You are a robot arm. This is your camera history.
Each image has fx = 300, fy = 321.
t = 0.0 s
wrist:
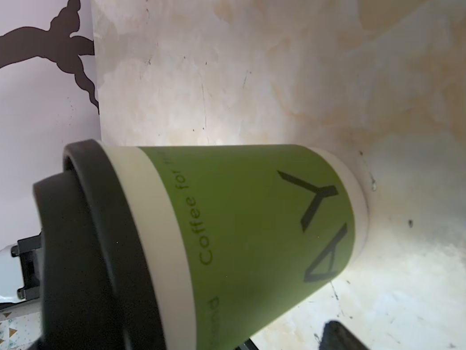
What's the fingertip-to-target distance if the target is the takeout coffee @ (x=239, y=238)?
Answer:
~3.4cm
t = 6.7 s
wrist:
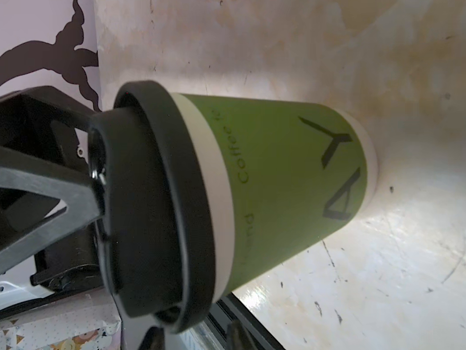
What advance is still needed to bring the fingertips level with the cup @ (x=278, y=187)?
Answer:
~2.9cm
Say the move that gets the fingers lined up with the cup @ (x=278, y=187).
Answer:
right: 3.1cm; up: 3.4cm
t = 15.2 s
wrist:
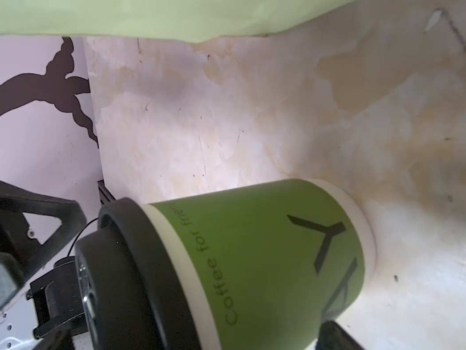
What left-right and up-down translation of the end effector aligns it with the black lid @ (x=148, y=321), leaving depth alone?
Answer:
left: 1.1cm; up: 1.6cm
